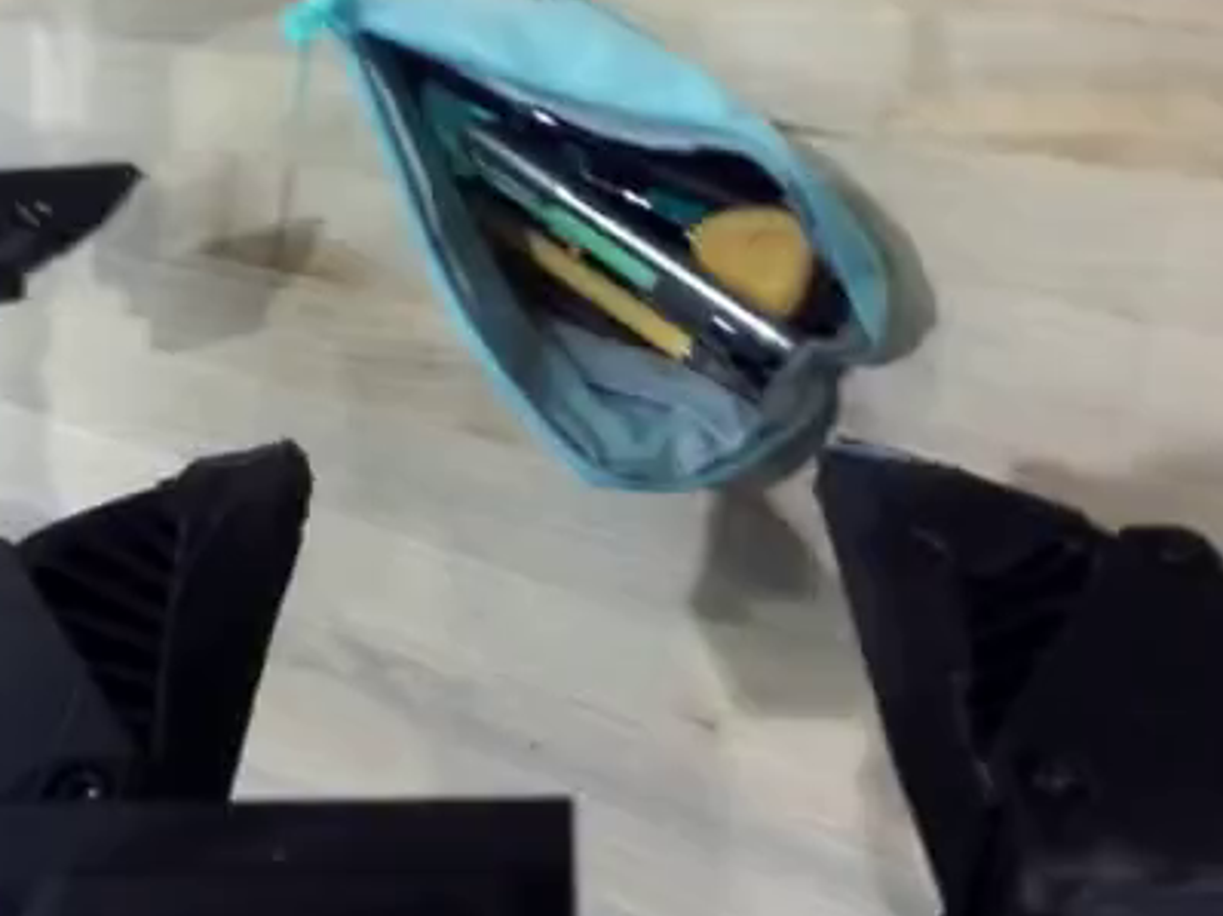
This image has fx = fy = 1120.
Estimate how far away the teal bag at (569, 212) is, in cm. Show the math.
Actual size ≈ 10.5 cm
Opposite edges: (458, 320), (710, 78)
Size in pixels = √((710 - 458)² + (320 - 78)²) = 349 px
Depth = focal length · actual size / size in pixels = 1120 · 10.5 / 349 = 33.7 cm
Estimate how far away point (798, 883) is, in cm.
37.4
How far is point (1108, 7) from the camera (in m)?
0.359
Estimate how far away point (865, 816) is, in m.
0.367
